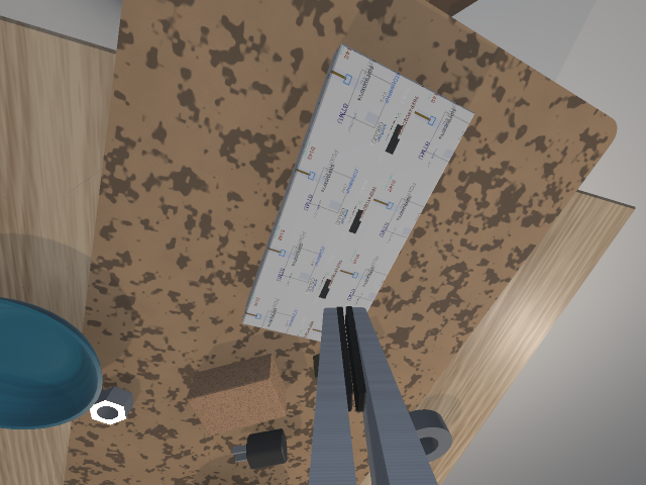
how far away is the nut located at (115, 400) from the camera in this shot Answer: 23.0 centimeters from the camera.
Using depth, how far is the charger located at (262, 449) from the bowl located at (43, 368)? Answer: I'd say 19.3 centimeters.
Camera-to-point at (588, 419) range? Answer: It's roughly 161.1 centimeters from the lens.
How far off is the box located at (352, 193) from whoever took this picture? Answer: The box located at (352, 193) sits about 16.4 centimeters away.
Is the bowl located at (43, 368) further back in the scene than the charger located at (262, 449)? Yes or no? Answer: no
